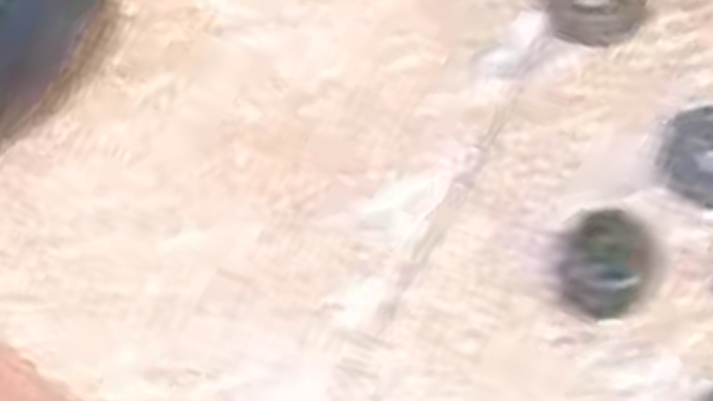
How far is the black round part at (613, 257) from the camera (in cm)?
40.6
